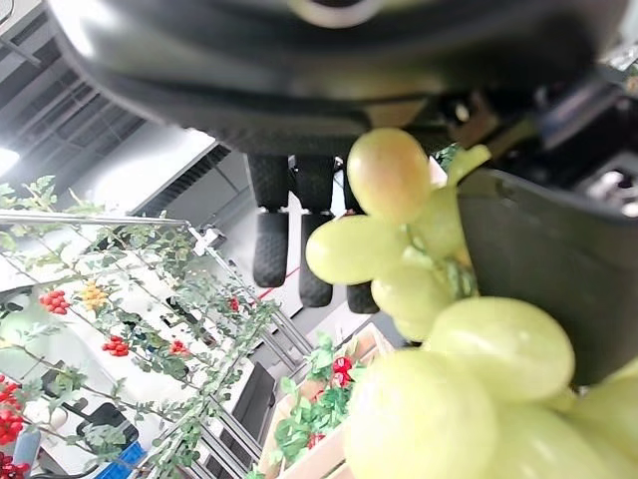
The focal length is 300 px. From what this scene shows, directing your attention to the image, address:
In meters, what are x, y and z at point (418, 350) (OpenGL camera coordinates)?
(0.017, -0.020, -0.061)

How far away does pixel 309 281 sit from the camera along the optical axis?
0.133m

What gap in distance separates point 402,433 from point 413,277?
4.4 centimetres

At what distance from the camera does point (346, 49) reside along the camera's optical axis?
1.87 inches

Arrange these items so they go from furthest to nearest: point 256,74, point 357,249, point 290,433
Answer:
1. point 290,433
2. point 357,249
3. point 256,74

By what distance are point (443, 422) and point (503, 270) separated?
3.3 cm

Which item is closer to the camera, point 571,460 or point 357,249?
point 571,460

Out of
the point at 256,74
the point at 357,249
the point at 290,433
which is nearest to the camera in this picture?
the point at 256,74

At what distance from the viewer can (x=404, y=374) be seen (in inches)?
2.17

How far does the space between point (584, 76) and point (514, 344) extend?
0.156 feet

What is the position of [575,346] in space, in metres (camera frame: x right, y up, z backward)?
(0.049, -0.020, -0.060)

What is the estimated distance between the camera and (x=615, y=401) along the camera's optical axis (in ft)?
0.198

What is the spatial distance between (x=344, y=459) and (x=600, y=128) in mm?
767

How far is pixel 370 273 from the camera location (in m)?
0.090

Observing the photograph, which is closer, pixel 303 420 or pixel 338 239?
pixel 338 239

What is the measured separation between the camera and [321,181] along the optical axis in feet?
0.432

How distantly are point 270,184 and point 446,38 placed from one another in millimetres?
90

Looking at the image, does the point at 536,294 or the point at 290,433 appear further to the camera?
the point at 290,433

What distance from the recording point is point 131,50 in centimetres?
4.7

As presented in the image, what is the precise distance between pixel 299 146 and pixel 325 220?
0.215 ft

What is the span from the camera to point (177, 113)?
58 millimetres

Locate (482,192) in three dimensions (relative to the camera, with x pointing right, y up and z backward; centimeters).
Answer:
(3.0, 1.2, -6.1)

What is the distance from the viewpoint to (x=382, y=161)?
0.070 m
